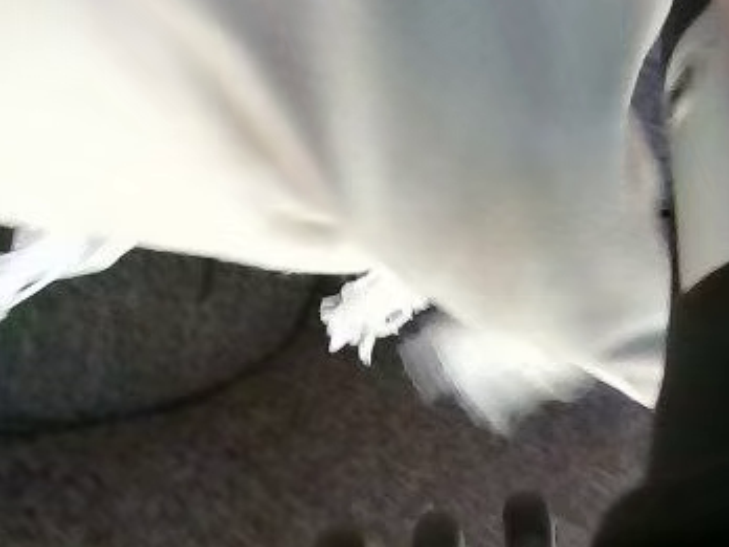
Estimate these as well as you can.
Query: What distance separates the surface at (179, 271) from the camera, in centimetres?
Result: About 45.4cm from the camera.
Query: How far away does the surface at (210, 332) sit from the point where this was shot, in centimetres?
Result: Around 47.6cm.
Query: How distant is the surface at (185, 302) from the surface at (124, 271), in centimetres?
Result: Roughly 4.8cm in a straight line.
